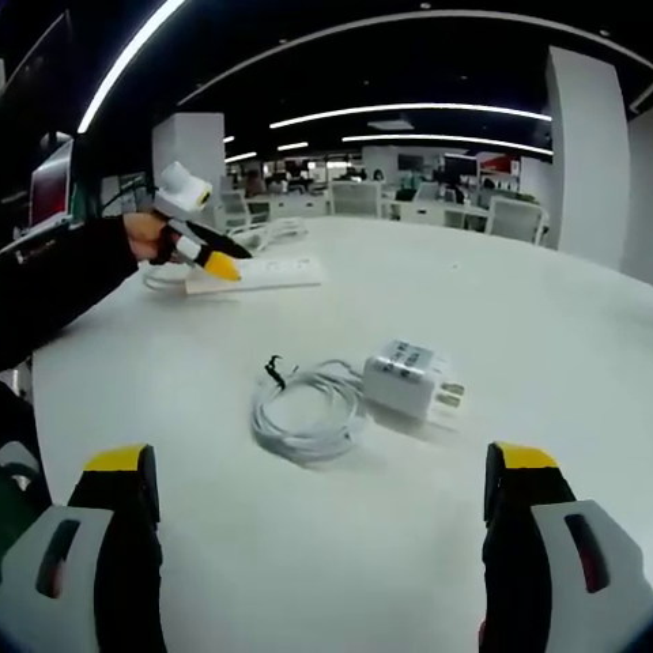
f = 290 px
Question: Tell me how far it is between the white desk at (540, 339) and the white charger at (410, 378).
Answer: approx 23.6 centimetres

Question: Quick check: the white charger wider than 3 centimetres? Write 1 for yes and 0 for no.
Answer: 1

Question: Tell me which of the white charger and the white desk is more distant from the lens.
Answer: The white desk is further.

